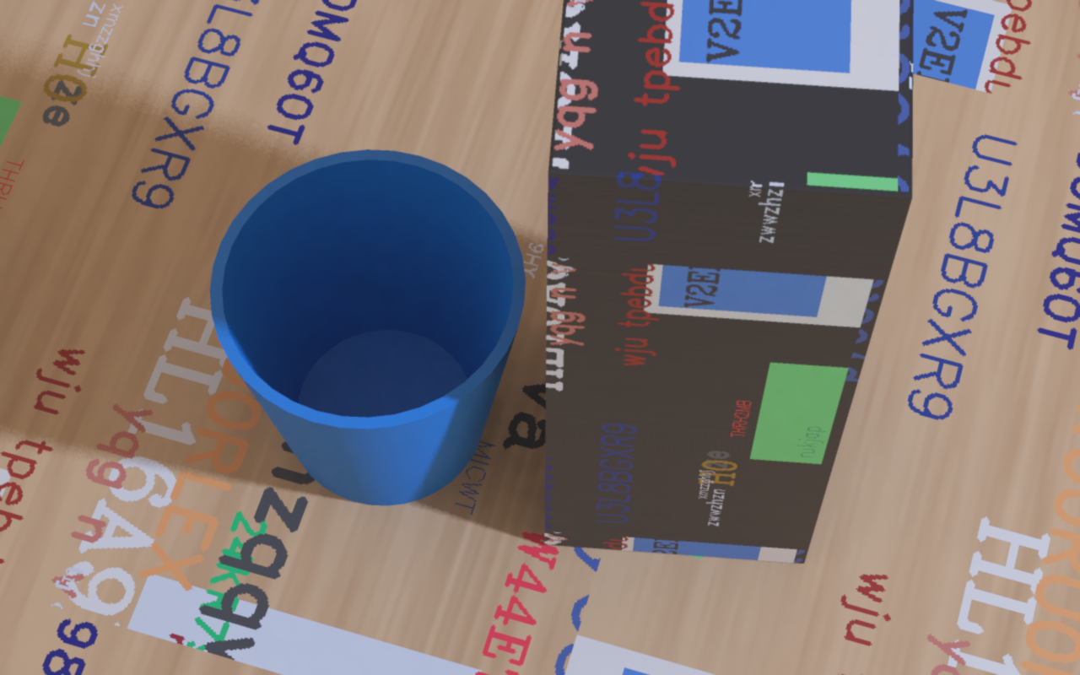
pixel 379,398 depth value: 62.4cm
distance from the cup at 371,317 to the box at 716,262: 18.6cm
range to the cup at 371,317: 62.8cm
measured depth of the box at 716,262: 46.1cm
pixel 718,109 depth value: 44.0cm
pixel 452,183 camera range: 57.1cm
